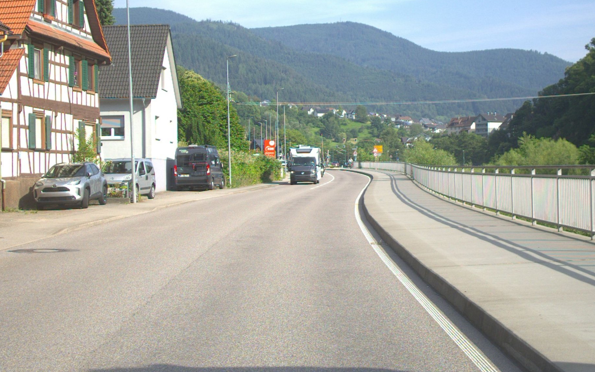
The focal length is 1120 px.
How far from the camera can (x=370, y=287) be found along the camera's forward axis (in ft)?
47.0

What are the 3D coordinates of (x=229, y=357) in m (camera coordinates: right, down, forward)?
(-0.55, 1.38, 9.09)

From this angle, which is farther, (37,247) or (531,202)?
(531,202)

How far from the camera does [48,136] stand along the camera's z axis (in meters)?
40.2

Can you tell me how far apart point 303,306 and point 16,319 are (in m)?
3.13

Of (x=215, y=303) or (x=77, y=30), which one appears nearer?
(x=215, y=303)

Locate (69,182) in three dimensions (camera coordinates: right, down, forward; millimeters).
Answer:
(-7554, -130, 37019)

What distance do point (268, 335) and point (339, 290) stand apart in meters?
3.78

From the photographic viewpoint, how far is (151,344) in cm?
967

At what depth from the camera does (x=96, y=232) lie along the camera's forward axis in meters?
25.8

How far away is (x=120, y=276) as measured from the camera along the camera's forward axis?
51.1 feet

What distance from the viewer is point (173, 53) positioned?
2381 inches

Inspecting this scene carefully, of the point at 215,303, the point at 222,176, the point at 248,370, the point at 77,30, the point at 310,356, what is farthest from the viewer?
the point at 222,176

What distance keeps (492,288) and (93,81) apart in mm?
34393

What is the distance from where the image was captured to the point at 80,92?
143 ft

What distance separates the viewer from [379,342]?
32.1 feet

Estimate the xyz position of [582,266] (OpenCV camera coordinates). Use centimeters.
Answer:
(359, 102, 1411)

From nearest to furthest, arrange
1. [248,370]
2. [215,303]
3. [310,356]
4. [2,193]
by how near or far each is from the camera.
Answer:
1. [248,370]
2. [310,356]
3. [215,303]
4. [2,193]

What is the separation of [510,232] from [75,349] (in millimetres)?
13450

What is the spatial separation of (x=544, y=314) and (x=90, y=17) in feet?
121

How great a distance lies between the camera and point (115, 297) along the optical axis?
13.2 meters

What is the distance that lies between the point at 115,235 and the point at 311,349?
51.3ft

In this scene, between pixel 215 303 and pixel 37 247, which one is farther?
pixel 37 247
